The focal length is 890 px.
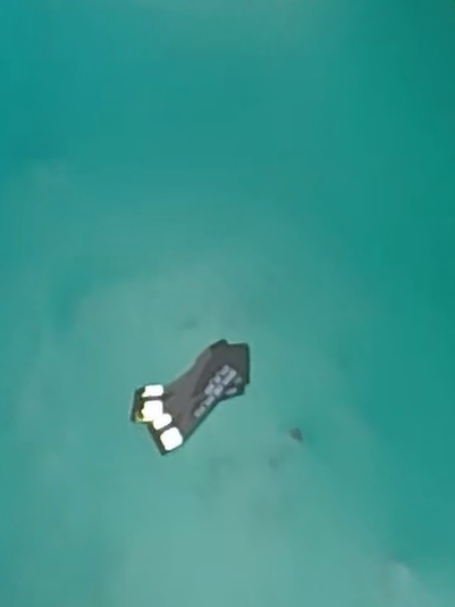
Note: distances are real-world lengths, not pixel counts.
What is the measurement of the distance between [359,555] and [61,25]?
0.378m

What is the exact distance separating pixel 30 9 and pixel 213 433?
0.344 meters

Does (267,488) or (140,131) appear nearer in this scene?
(267,488)

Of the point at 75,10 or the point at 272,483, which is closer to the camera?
the point at 272,483

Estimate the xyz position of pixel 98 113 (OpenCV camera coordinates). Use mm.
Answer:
(-80, -117, 540)

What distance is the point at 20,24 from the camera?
521 millimetres

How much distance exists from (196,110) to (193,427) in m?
0.313

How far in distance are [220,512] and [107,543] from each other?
0.033m

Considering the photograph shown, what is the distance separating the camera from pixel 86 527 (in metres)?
0.264

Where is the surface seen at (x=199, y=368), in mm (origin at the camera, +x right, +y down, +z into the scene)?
(-9, 20, 281)

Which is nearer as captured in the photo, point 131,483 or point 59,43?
point 131,483

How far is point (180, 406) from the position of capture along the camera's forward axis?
0.907ft

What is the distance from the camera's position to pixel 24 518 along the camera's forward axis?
27.0cm

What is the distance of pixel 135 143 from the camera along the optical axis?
0.540m

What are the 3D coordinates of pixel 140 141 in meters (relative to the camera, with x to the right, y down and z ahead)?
(-0.054, -0.099, 0.541)

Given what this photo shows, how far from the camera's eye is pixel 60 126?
21.35 inches

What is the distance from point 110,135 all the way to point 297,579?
0.349 m

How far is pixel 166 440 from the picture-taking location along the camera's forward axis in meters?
0.272

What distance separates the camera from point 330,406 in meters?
0.276

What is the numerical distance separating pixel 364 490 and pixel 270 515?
2.9 centimetres

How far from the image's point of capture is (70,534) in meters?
0.264
